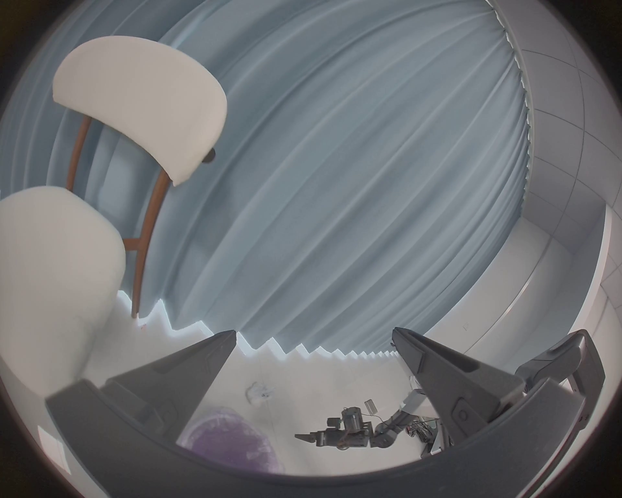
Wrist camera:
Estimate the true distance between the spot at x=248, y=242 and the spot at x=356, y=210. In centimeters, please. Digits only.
36.8
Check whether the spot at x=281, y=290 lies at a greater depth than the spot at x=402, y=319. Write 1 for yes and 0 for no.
0
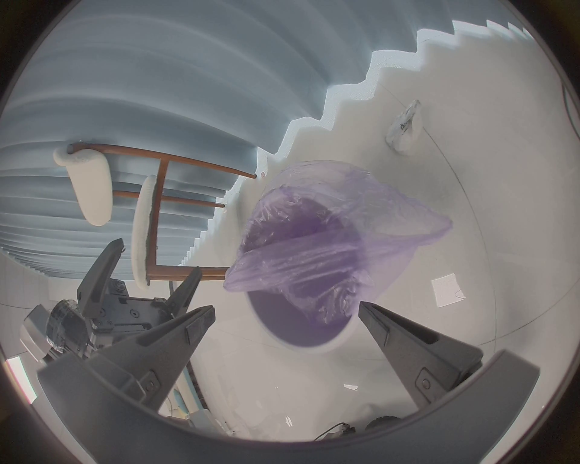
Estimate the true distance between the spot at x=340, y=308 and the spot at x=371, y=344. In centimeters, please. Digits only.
30.8
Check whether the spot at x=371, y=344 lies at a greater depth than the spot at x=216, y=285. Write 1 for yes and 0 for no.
0
